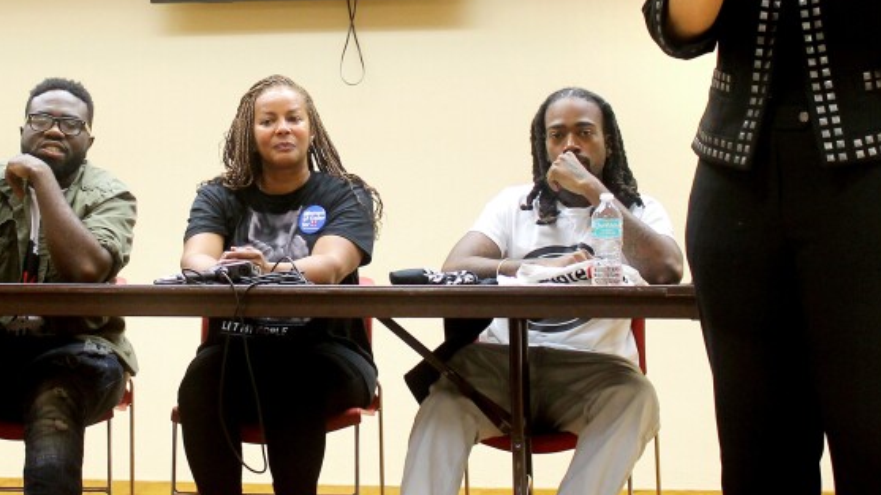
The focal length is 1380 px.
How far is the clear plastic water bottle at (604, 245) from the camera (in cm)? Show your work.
Edge pixels: (606, 193), (607, 286)
Actual size: about 18.4 cm
Size in the image = sqrt((607 - 606)^2 + (286 - 193)^2) = 93 px
Distance from the camera = focal length * actual size / size in the image = 1380 * 18.4 / 93 = 273.0 cm
